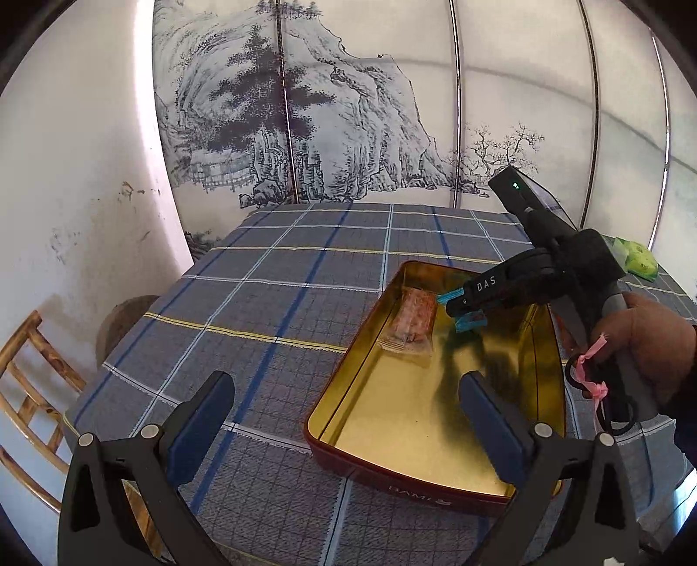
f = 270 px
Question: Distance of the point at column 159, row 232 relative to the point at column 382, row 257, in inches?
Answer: 36.4 in

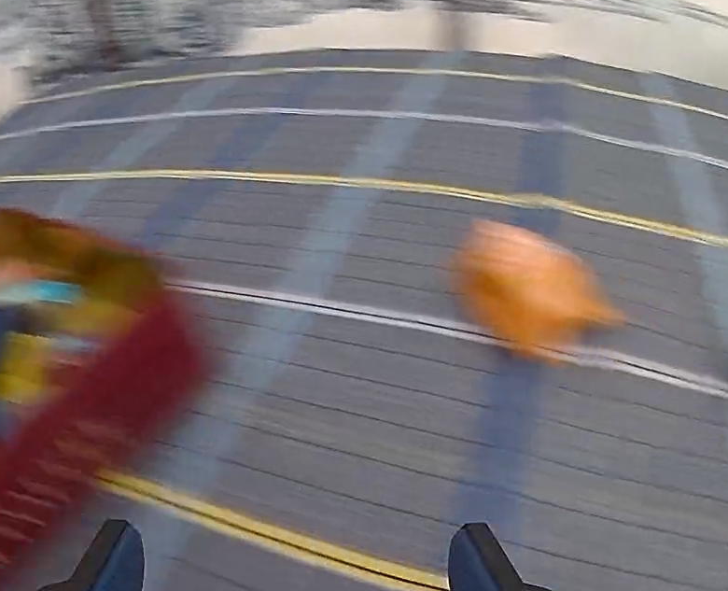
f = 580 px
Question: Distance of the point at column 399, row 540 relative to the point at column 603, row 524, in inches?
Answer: 2.7 in

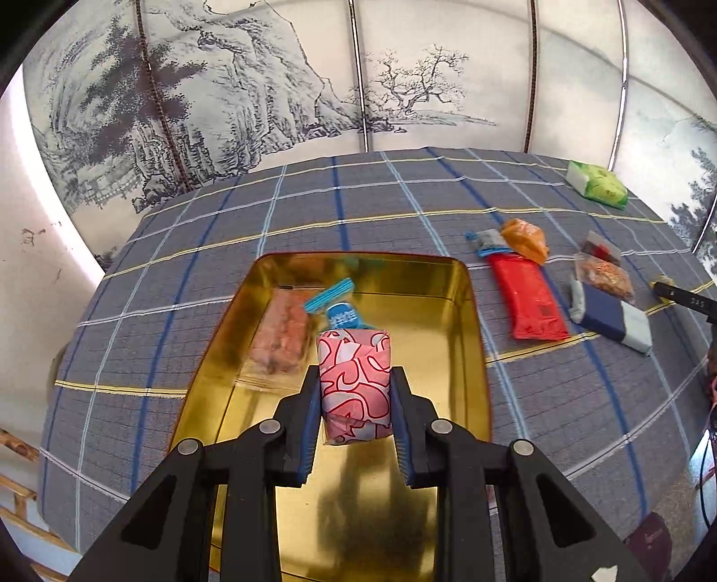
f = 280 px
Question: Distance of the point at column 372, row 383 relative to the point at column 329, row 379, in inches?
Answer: 0.7 in

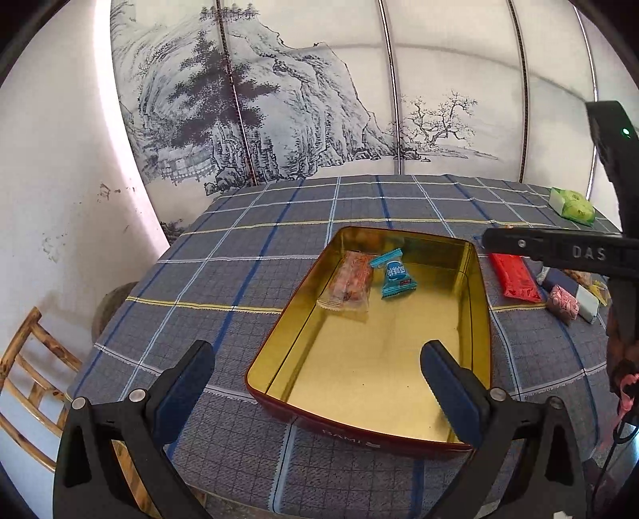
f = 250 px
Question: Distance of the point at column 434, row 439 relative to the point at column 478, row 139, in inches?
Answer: 34.2 in

